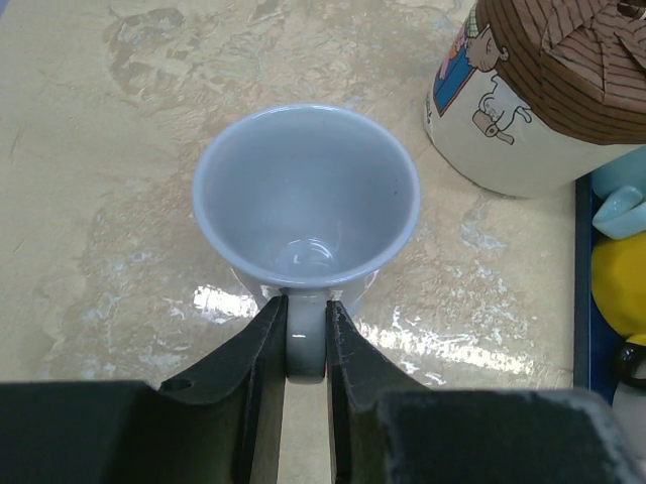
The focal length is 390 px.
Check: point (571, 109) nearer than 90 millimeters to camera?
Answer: no
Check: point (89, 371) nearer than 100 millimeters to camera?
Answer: no
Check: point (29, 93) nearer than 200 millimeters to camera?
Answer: no
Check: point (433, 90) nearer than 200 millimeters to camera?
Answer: no
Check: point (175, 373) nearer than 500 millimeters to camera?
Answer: yes
